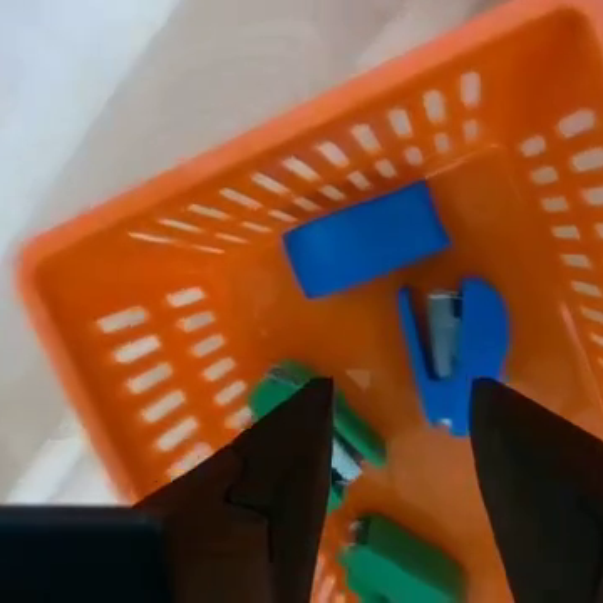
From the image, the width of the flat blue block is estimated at 1.8 centimeters.
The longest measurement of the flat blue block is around 3.6 centimeters.
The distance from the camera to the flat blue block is 12.4 centimeters.
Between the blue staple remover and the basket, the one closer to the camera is the basket.
